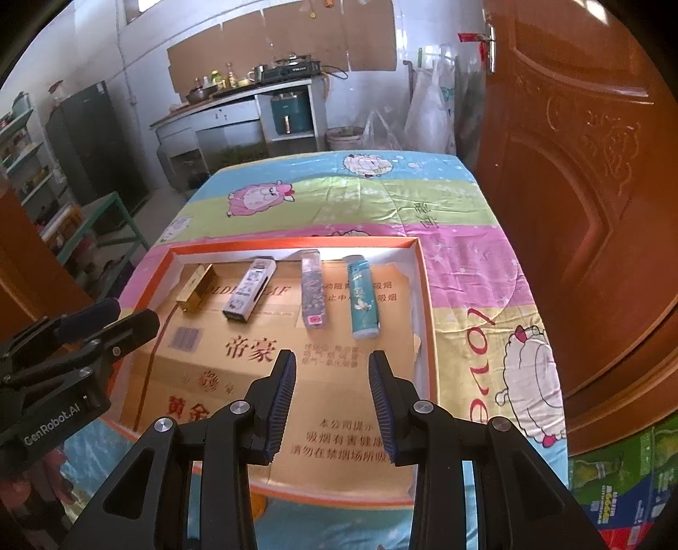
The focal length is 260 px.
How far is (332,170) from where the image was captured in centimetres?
42.7

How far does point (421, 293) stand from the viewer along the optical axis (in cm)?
21.9

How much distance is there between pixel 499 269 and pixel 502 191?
0.595m

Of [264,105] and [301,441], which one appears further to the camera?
[264,105]

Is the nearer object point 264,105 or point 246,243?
point 246,243

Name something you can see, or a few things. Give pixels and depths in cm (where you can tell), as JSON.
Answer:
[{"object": "orange-rimmed shallow box", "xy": [423, 296], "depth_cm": 21.0}, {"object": "brown wooden door", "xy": [584, 169]}, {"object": "striped cartoon-sheep cloth", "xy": [339, 198], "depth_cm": 36.2}]

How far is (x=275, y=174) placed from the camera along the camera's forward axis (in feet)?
1.485

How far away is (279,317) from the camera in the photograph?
23.7 cm

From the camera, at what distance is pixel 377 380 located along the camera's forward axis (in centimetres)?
9.7

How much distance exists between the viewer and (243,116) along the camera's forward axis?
127.3cm

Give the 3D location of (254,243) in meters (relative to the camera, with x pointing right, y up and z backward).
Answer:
(-0.087, 0.051, -0.273)

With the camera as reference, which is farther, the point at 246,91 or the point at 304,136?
the point at 304,136

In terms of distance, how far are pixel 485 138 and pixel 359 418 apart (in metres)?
0.944

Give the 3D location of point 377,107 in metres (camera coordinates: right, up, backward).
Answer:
(0.309, 1.307, -1.524)

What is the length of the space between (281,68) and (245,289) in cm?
146.0

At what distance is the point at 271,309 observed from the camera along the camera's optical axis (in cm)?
24.5

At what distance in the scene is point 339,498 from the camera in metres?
0.126

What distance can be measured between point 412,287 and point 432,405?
0.557ft
